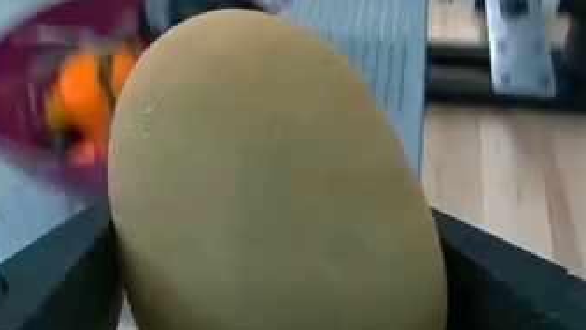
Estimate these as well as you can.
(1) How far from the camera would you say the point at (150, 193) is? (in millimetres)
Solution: 80
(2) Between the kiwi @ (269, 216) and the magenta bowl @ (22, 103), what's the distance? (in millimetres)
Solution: 245
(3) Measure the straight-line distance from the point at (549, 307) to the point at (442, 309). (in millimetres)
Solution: 16
